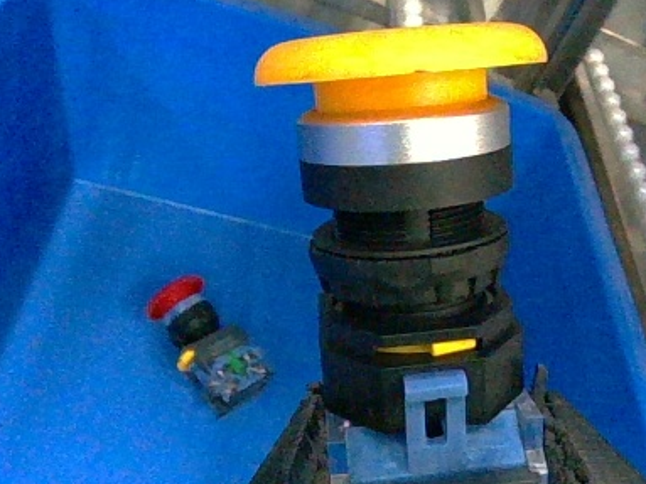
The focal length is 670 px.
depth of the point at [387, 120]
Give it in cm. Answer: around 7.7cm
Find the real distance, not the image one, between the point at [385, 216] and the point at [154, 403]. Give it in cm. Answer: around 34.4cm
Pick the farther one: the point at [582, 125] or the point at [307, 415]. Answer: the point at [582, 125]
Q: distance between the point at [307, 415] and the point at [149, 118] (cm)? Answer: around 40.4cm
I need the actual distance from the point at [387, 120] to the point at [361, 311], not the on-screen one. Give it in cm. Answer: around 2.6cm
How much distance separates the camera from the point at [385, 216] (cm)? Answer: around 8.3cm
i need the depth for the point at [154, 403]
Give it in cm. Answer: around 39.6cm
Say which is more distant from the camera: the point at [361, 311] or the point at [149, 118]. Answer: the point at [149, 118]
